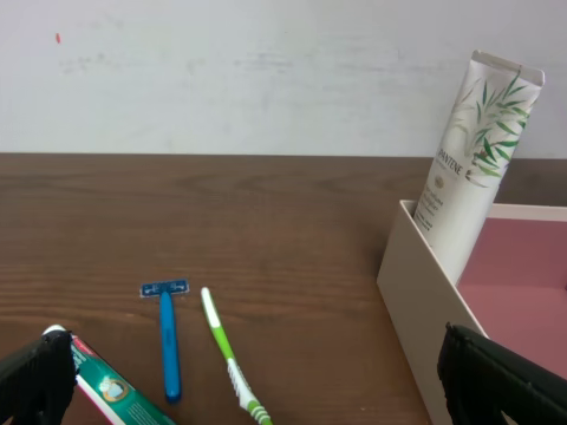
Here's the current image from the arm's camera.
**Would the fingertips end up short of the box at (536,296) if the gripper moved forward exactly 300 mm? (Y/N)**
N.

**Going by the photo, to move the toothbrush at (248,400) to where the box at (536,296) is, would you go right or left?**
Right.

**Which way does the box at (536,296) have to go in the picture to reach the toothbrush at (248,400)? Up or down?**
Down.

